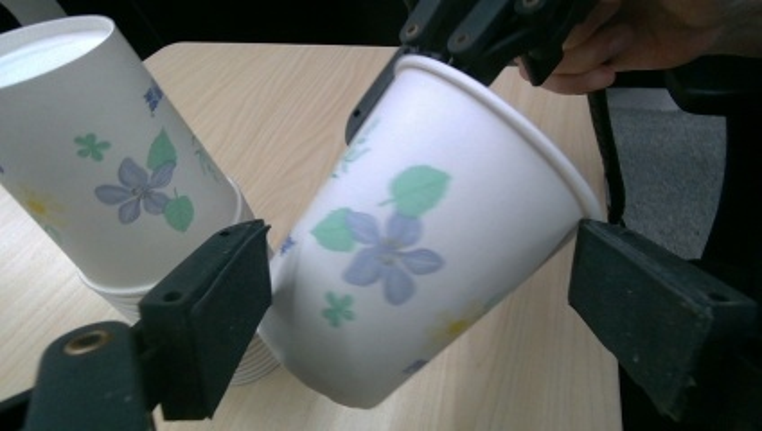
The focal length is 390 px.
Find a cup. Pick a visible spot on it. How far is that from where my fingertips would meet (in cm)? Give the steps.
Where the fingertips would meet: pixel (414, 241), depth ≈ 11.4 cm
Cup: pixel (453, 202), depth ≈ 9.9 cm
Ahead = object depth − fingertip depth = 9.9 − 11.4 = -1.5 cm
Right of the fingertips ≈ 0.9 cm
Down from the fingertips ≈ -1.1 cm
Straight-line distance = √(ahead² + right² + down²) = √((-1.5)² + 0.9² + (-1.1)²) = 2.1 cm
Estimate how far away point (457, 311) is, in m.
0.110
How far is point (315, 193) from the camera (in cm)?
32.7
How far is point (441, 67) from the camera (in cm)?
8.4
